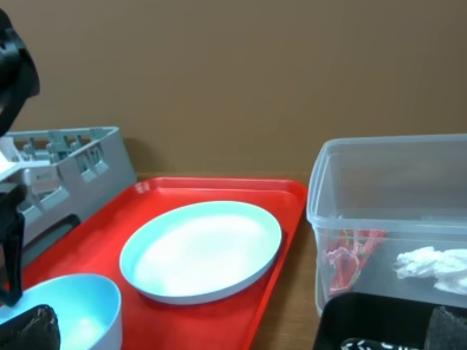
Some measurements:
L/R offset to the plate at [200, 252]	left: 0.052 m
fingertips to the plate at [200, 252] along approach axis	0.307 m
